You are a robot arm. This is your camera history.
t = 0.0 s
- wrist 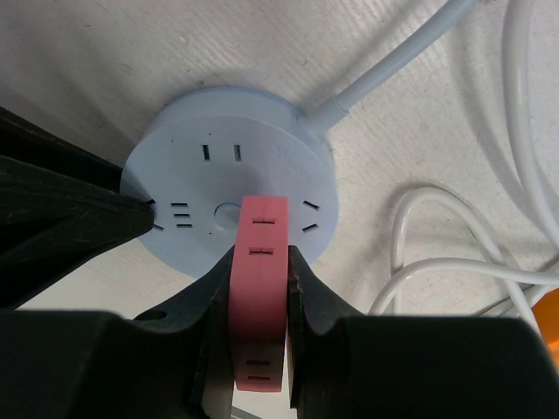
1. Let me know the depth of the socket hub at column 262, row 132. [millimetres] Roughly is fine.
The camera sees the socket hub at column 262, row 132 at a depth of 132mm.
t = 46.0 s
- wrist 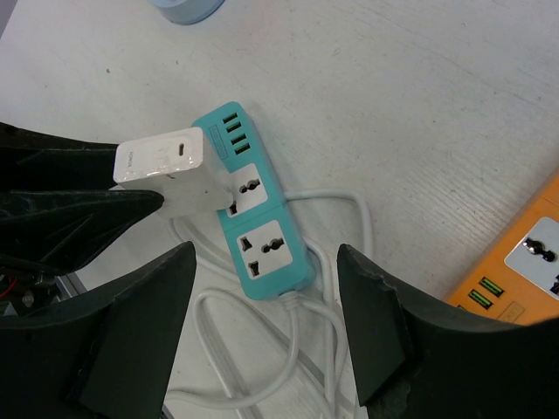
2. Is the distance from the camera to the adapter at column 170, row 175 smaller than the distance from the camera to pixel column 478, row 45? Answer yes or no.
yes
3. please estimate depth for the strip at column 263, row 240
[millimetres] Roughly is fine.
The strip at column 263, row 240 lies at roughly 245mm from the camera.
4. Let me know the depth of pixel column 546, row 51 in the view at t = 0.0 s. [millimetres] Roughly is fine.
Seen from the camera, pixel column 546, row 51 in the view at t = 0.0 s lies at a depth of 136mm.
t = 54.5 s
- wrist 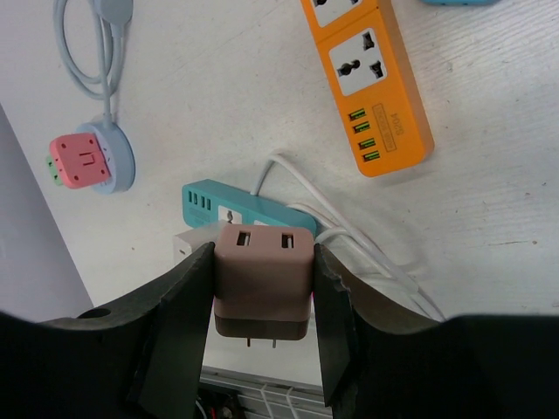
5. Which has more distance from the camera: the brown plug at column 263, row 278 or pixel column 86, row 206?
Between pixel column 86, row 206 and the brown plug at column 263, row 278, the greater distance from the camera belongs to pixel column 86, row 206.
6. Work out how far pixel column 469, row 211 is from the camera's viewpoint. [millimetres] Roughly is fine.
The distance from the camera to pixel column 469, row 211 is 249mm.
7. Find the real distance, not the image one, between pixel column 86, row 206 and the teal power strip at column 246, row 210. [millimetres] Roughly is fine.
Pixel column 86, row 206 and the teal power strip at column 246, row 210 are 407mm apart.
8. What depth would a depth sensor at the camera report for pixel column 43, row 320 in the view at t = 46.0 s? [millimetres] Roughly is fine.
Pixel column 43, row 320 in the view at t = 46.0 s lies at roughly 69mm from the camera.
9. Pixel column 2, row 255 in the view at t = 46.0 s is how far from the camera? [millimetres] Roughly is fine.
Pixel column 2, row 255 in the view at t = 46.0 s sits 184mm from the camera.
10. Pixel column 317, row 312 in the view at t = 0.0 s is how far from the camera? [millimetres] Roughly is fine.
From the lens, pixel column 317, row 312 in the view at t = 0.0 s is about 78mm away.
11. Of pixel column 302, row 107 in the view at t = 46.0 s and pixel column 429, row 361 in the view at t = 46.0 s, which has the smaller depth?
Weighing pixel column 302, row 107 in the view at t = 46.0 s against pixel column 429, row 361 in the view at t = 46.0 s for camera distance, the nearer is pixel column 429, row 361 in the view at t = 46.0 s.
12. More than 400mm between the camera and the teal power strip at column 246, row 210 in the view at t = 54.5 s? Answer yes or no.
no
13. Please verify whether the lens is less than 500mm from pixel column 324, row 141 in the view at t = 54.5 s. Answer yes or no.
yes
